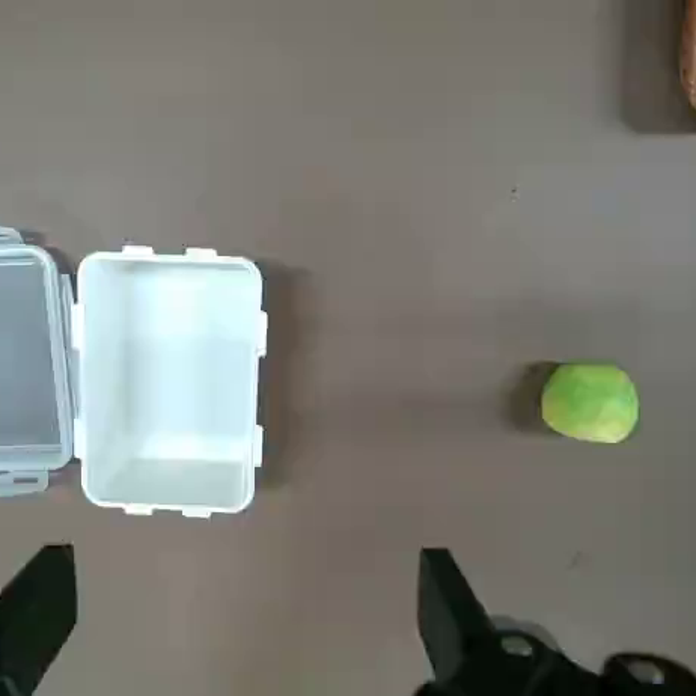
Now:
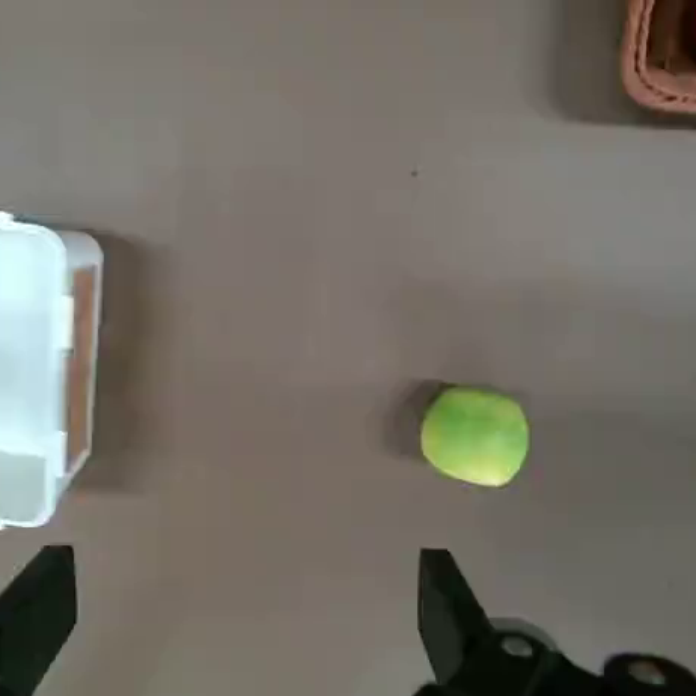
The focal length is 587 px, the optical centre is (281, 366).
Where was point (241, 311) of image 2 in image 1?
[378, 317]
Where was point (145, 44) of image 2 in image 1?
[287, 107]
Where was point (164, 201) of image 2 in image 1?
[309, 231]
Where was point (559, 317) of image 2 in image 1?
[646, 296]
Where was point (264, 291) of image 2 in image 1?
[396, 299]
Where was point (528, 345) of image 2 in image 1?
[622, 323]
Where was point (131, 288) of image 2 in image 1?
[284, 307]
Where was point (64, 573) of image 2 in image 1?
on the gripper
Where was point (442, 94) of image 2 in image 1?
[532, 123]
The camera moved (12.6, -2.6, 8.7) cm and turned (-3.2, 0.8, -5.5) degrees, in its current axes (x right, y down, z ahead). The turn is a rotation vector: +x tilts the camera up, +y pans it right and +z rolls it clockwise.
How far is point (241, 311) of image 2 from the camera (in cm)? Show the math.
Same point in image 1: (378, 317)
Lens distortion: small
Corrected for the turn = (378, 317) rotated by (3.2, -0.8, 5.5) degrees = (376, 293)
Parallax in x = 376 - 241 = 135 px
Pixels from centre = 376 - 281 = 95 px
Depth = (focal length × move right - pixels from centre × move ahead) / parallax = (587 × 12.6 - 95 × 8.7) / 135 = (7396.2 - 826.5) / 135 = 6569.7 / 135 = 48.7 cm
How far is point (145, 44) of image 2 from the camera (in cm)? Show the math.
Same point in image 1: (287, 107)
Lens distortion: small
Corrected for the turn = (287, 107) rotated by (3.2, -0.8, 5.5) degrees = (306, 68)
Parallax in x = 306 - 145 = 161 px
Pixels from centre = 306 - 281 = 25 px
Depth = (focal length × move right - pixels from centre × move ahead) / parallax = (587 × 12.6 - 25 × 8.7) / 161 = (7396.2 - 217.5) / 161 = 7178.7 / 161 = 44.6 cm
